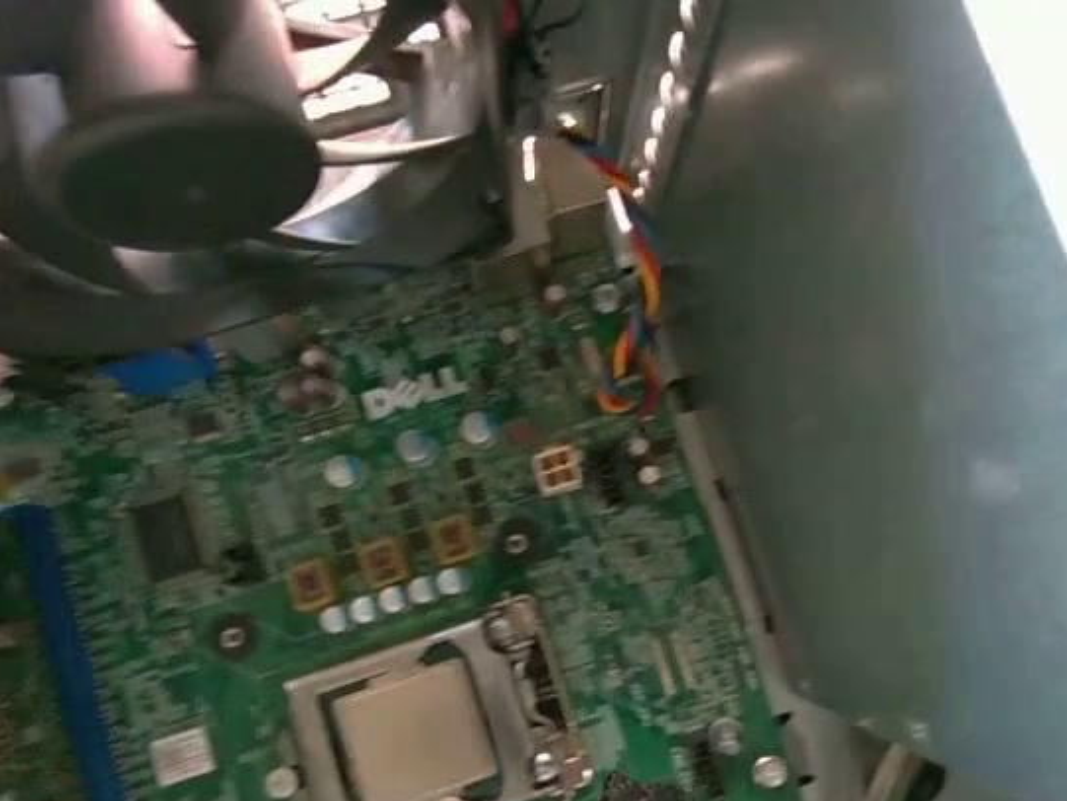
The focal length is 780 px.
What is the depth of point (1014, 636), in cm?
10.1
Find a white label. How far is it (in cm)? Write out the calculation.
Location: (184, 758)
Edge pixels: (153, 766), (209, 747)
Size in the image = √((209 − 153)² + (766 − 747)²) = 59 px
True size ≈ 1.4 cm
Distance = focal length × true size ÷ size in the image = 780 × 1.4 ÷ 59 = 18.5 cm
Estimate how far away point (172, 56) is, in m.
0.095
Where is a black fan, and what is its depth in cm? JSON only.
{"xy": [156, 182], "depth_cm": 10.5}
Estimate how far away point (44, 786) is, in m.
0.168
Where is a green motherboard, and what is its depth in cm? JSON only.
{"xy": [393, 592], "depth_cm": 19.7}
